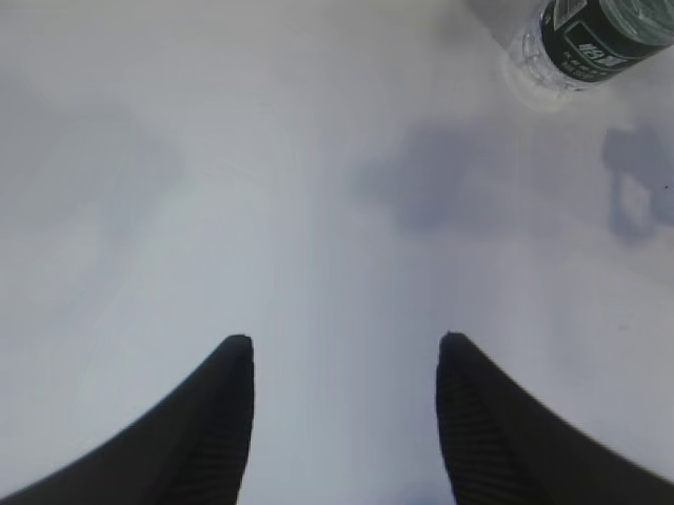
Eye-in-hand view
To center the bottle on the tool axis, the gripper moves 122mm to the right and 69mm up.
The remaining forward travel before the fingers are even with the bottle is 189mm.
